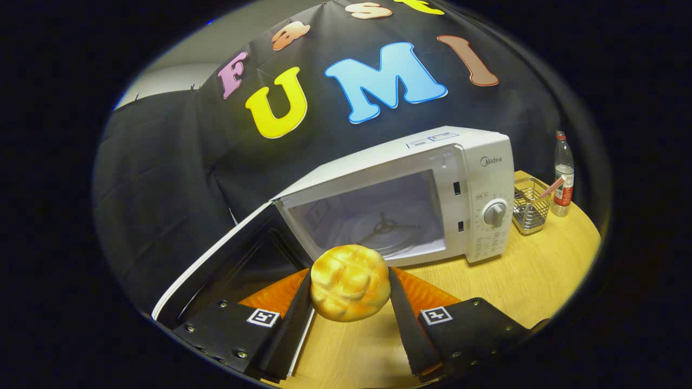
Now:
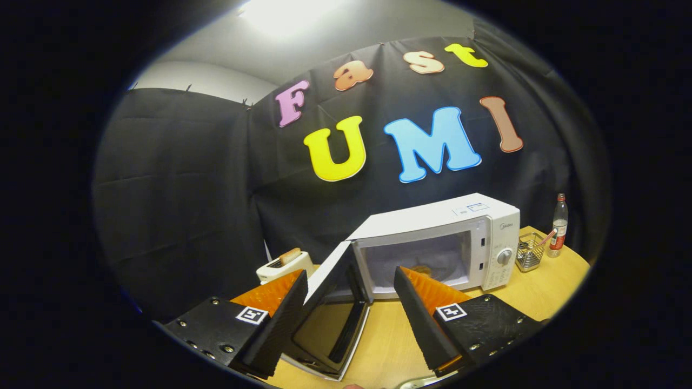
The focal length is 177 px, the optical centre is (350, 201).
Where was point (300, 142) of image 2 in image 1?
[242, 107]
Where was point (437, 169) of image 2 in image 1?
[392, 104]
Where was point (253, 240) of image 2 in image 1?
[221, 218]
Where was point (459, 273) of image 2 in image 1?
[433, 234]
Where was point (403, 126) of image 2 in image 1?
[346, 65]
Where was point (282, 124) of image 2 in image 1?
[225, 96]
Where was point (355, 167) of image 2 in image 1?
[298, 117]
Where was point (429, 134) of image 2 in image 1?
[378, 69]
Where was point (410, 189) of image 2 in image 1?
[365, 130]
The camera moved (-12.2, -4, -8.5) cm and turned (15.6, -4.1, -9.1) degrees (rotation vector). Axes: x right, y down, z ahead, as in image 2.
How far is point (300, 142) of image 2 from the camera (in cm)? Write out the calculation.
Match in image 1: (242, 107)
Lens distortion: too large to triangulate
Depth by eye ≈ 82.9 cm
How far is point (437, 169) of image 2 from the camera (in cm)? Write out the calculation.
Match in image 1: (392, 104)
Lens distortion: too large to triangulate
Depth by eye ≈ 61.9 cm
